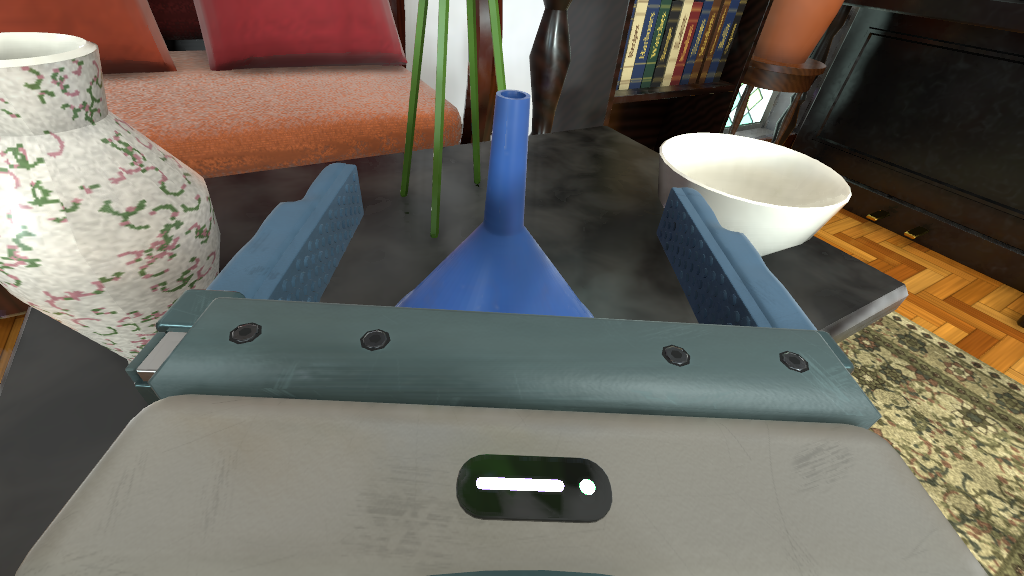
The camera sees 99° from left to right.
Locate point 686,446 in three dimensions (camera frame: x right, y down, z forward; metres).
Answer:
(0.024, 0.022, 0.060)

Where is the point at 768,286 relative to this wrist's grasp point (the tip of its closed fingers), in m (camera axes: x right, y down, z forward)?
(0.065, 0.032, -0.048)

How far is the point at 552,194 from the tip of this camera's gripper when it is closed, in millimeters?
216

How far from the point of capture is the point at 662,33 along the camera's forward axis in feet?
3.549

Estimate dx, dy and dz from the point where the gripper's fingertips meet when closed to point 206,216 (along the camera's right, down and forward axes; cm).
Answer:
(-12.0, 0.4, 1.0)

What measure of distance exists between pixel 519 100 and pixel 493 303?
0.077m

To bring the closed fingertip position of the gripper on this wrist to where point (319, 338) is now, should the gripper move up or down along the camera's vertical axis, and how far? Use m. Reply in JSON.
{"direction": "down", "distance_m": 0.040}

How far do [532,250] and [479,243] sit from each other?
23mm

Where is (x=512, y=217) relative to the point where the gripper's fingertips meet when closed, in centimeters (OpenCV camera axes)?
(-0.1, 0.4, 1.3)

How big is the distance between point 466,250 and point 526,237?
26 millimetres

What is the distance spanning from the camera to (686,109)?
1.427 m

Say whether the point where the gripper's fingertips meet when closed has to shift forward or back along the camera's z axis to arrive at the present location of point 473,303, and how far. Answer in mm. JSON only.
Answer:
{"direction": "forward", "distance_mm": 20}

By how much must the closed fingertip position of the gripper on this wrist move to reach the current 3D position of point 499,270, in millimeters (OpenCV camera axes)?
(-6, 25, 18)

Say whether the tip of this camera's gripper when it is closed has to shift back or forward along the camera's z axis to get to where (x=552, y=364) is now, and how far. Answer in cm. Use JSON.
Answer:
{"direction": "back", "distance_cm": 9.0}

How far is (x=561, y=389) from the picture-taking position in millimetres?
67

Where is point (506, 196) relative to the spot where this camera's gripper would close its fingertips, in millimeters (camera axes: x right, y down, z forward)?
(-3, -3, 7)

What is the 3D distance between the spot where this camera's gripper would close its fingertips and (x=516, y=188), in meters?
0.009

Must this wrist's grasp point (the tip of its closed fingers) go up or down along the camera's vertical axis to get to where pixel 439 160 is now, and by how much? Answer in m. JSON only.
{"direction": "up", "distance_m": 0.048}

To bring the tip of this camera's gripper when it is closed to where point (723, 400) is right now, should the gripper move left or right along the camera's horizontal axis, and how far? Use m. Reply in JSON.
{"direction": "right", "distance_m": 0.032}

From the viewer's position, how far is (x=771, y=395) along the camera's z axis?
0.069 meters
